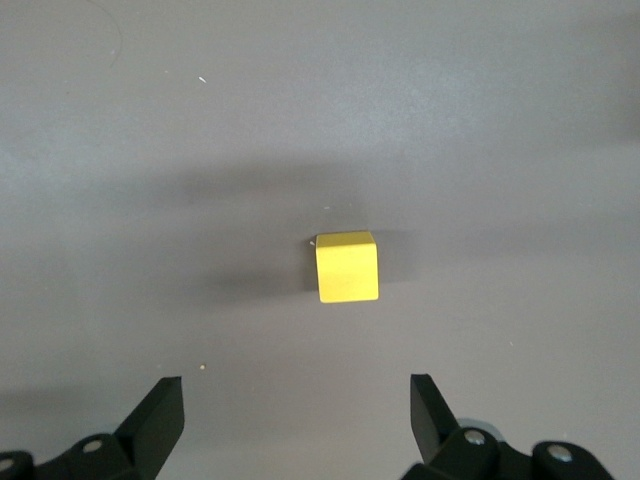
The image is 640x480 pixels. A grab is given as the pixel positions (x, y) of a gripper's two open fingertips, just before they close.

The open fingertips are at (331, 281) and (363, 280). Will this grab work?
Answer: No

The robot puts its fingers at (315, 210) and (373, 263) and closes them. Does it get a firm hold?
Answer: No

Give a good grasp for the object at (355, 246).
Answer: [[306, 264], [385, 261]]

